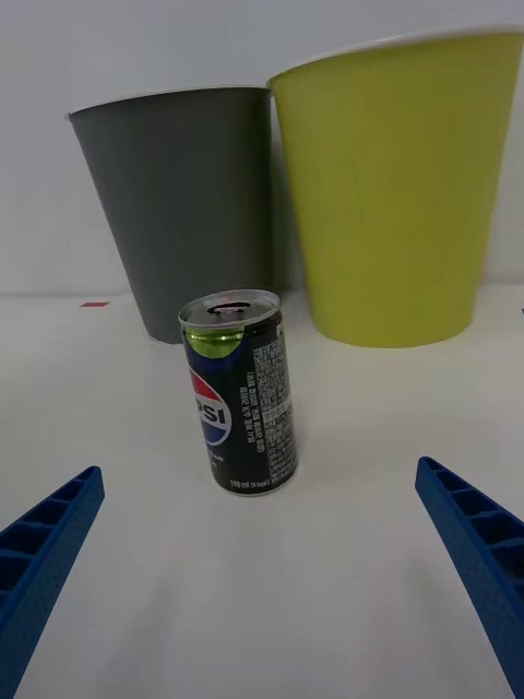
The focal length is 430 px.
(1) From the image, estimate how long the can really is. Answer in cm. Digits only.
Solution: 11.2
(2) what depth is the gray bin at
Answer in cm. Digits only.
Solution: 37.9
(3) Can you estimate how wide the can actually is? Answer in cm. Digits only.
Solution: 4.8
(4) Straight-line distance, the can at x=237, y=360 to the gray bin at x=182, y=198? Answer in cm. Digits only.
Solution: 23.2
